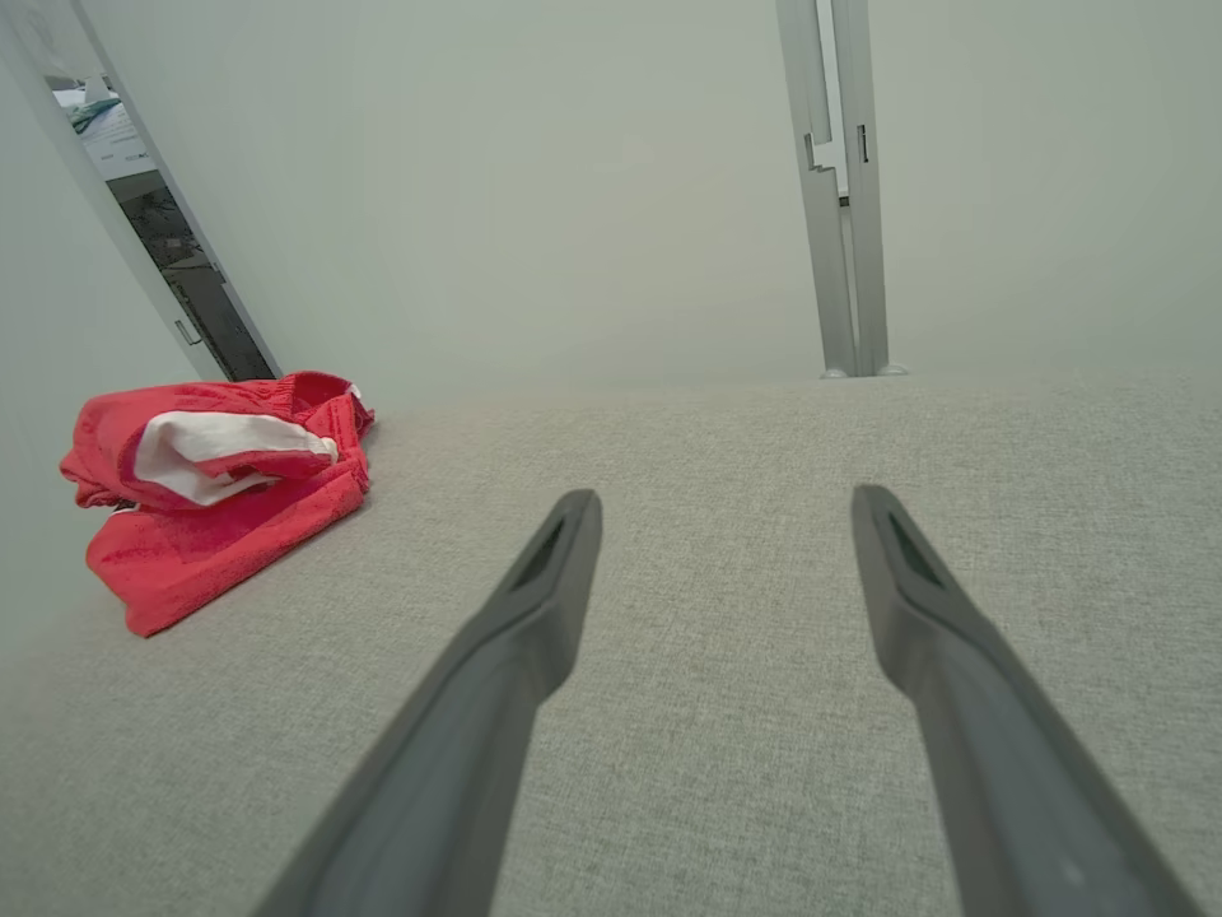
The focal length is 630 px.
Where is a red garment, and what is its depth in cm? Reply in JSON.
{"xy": [231, 456], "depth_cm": 36.9}
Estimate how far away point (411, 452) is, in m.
0.49
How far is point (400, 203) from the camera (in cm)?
83.6
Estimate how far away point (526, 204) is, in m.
0.78
